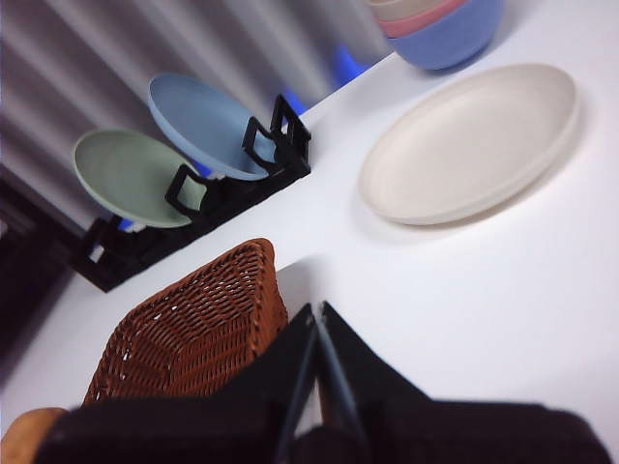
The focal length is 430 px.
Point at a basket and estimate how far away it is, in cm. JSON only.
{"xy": [193, 339], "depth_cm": 44.1}
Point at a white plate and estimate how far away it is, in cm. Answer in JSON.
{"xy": [474, 140], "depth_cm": 41.1}
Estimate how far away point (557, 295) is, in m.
0.265
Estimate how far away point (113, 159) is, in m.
0.649
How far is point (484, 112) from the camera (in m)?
0.430
